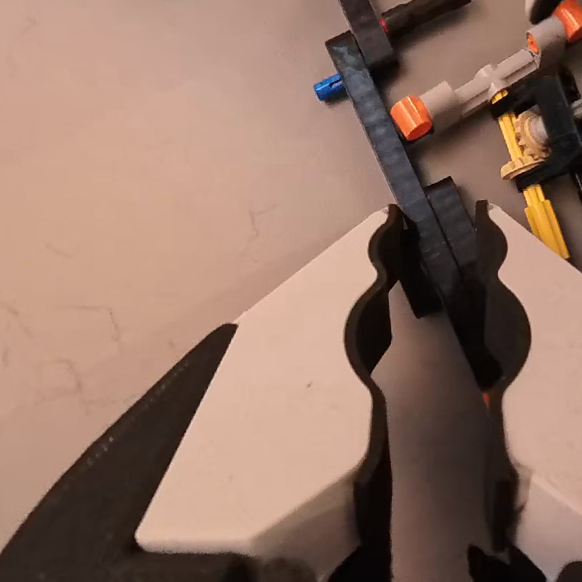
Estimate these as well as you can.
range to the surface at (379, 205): 16 centimeters.
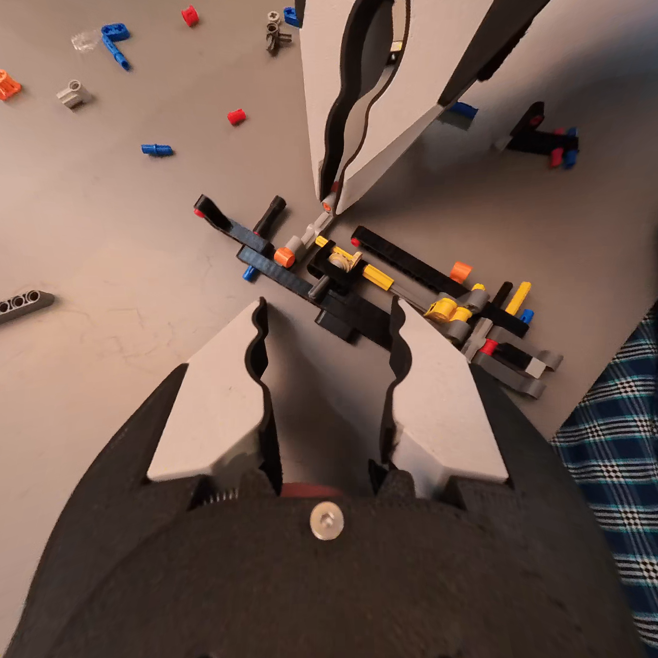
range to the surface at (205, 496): 6 centimeters.
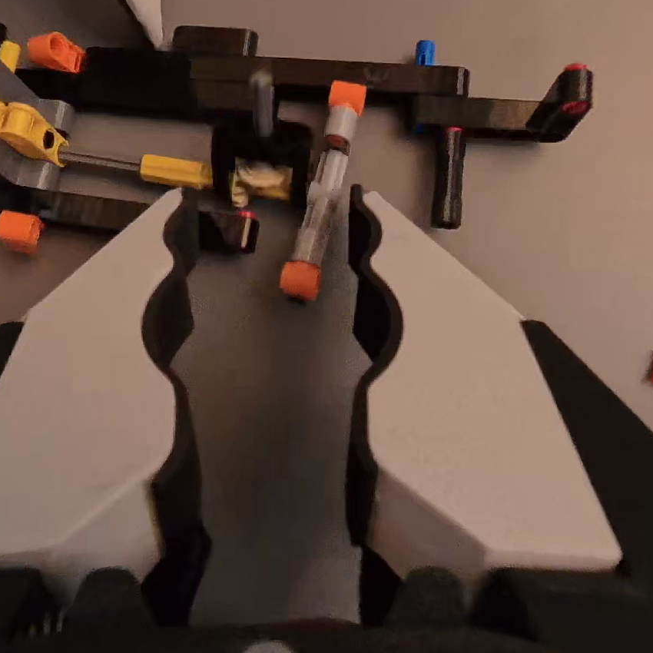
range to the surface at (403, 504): 7 centimeters.
